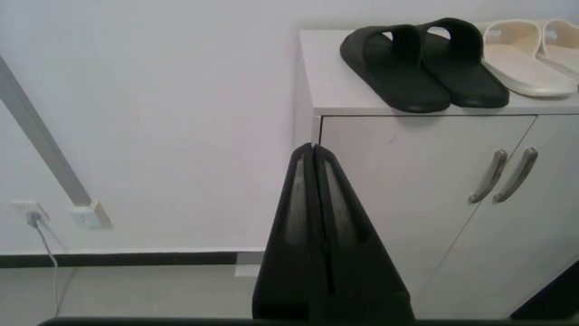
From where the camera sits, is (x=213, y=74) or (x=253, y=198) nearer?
(x=213, y=74)

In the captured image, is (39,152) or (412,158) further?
(39,152)

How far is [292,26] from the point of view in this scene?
0.57m

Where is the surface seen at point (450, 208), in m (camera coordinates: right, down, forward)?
(0.266, 0.068, 0.467)

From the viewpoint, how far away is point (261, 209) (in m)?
0.90

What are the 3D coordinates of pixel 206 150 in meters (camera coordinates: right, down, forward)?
(-0.200, -0.041, 0.746)

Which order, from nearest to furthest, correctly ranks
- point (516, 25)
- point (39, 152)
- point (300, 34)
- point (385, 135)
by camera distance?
point (385, 135) → point (516, 25) → point (300, 34) → point (39, 152)

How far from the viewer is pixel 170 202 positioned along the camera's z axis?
2.822 ft

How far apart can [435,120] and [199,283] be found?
936mm

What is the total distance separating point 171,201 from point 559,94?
0.86m

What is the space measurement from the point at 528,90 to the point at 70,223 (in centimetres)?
114.9

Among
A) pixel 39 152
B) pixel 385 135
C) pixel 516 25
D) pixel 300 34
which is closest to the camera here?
pixel 385 135

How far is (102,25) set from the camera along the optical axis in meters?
0.56

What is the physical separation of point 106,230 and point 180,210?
26.8 cm

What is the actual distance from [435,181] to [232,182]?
53.7 cm

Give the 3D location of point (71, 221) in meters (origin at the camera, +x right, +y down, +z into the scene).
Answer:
(-0.661, 0.168, 0.897)

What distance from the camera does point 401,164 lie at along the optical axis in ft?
1.30

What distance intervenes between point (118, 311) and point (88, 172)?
0.46 metres

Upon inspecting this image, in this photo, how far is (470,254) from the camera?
56.6 centimetres

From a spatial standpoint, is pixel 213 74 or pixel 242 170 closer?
pixel 213 74

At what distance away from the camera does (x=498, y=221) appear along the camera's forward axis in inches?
19.58

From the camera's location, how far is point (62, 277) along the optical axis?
1007 mm

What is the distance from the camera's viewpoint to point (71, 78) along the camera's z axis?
0.62 meters
